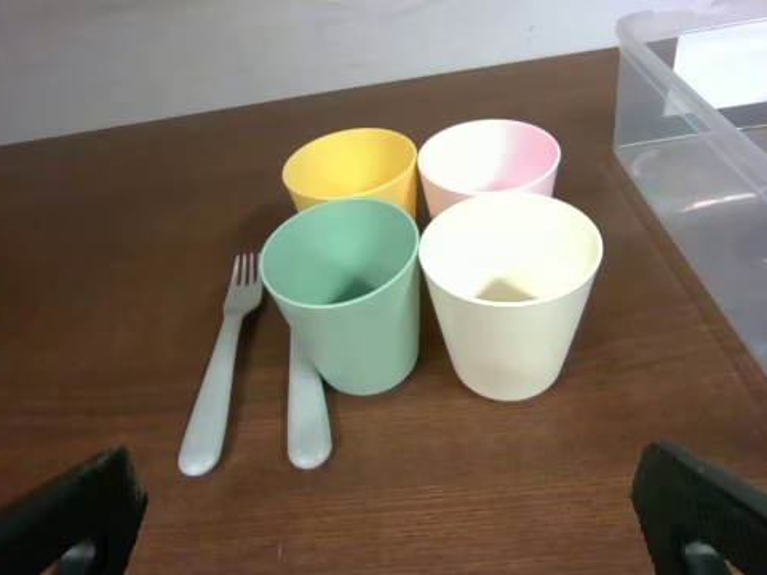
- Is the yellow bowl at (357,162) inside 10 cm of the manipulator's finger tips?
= no
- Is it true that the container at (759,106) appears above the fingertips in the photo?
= yes
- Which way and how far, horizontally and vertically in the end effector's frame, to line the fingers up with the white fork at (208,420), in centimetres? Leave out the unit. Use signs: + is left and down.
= 9.8, 11.2
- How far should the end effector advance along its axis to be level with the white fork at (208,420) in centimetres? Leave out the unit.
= 14.5
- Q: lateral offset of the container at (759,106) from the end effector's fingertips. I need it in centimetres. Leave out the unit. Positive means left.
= -28.1
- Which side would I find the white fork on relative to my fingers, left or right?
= left
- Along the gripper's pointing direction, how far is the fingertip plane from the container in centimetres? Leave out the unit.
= 34.6
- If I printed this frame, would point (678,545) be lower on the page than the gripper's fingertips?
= yes
